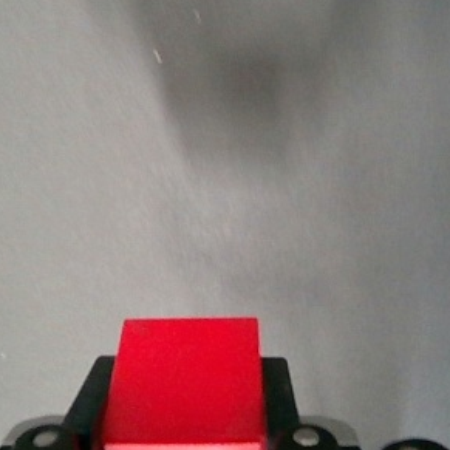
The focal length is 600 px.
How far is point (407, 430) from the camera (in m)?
0.28
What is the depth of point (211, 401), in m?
0.13
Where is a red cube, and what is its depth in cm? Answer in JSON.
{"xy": [184, 419], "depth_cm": 13.0}
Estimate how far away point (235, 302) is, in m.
0.23
